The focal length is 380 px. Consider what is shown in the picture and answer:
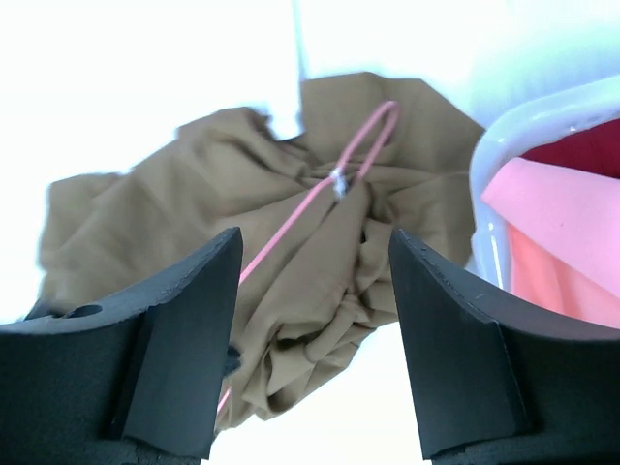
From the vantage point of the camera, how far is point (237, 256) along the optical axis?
0.130 m

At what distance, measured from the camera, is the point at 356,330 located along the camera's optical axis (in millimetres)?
328

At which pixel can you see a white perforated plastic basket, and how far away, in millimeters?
(488, 170), 210 millimeters

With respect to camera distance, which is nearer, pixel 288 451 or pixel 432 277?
pixel 432 277

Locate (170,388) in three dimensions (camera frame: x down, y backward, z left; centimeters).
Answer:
(3.8, -8.0, 3.3)

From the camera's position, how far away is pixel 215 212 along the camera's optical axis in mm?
363

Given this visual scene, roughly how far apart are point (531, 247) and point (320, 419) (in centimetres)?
26.7

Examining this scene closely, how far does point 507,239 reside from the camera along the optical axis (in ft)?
0.674

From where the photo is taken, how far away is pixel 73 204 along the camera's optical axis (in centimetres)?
43.5

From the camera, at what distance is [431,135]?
320 mm

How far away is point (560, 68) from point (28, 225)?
70.6 cm

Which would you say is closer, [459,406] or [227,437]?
[459,406]

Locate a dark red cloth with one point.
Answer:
[582, 144]

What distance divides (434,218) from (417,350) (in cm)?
21.7

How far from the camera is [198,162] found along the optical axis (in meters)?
0.373

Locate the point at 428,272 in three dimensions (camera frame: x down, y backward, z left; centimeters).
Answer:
(1.4, -9.7, -3.0)

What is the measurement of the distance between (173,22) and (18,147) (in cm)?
34.4

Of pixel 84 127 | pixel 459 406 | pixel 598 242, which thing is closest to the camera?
pixel 459 406

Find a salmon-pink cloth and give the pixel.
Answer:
(561, 213)

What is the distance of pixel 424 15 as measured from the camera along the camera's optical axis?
353mm
